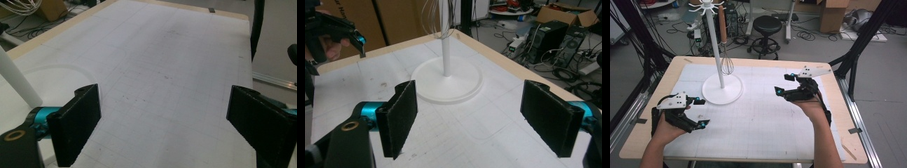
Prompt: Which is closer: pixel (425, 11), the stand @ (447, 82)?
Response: stand @ (447, 82)

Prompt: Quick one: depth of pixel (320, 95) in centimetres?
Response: 40.9

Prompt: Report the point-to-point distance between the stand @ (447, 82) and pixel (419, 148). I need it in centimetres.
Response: 19.1

